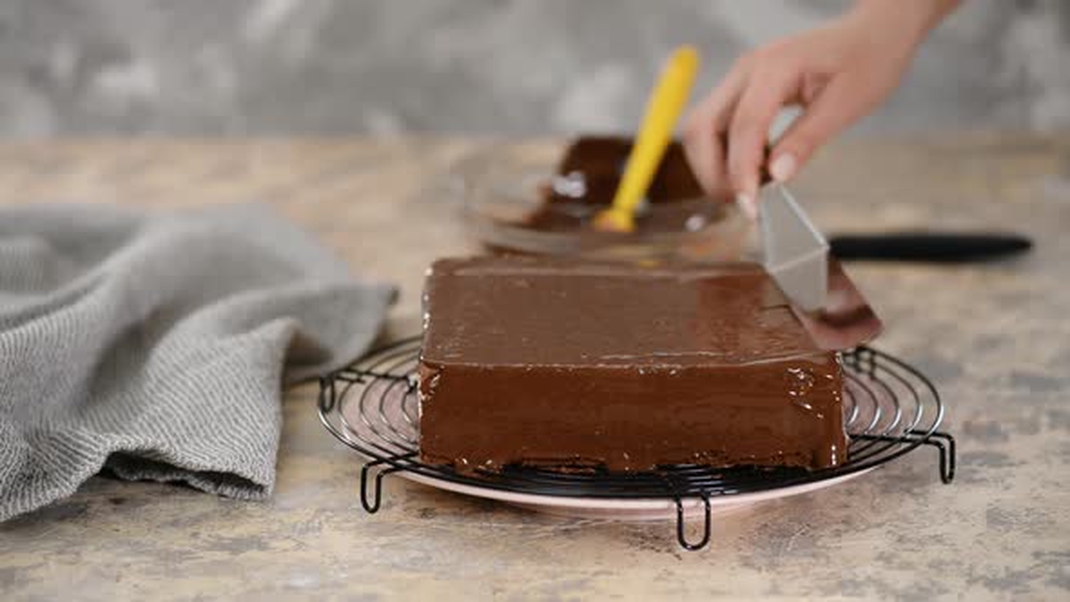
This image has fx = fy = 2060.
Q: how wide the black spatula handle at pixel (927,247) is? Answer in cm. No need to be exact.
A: 2 cm.
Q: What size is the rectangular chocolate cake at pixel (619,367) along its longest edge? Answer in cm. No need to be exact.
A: 20 cm.
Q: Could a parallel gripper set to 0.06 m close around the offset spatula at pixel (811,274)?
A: Yes.
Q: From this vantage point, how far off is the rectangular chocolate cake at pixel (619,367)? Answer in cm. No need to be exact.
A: 96 cm.
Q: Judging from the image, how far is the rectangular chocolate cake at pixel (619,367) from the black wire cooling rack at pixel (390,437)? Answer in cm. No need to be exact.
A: 13 cm.
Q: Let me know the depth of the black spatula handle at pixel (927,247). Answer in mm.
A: 1323 mm.
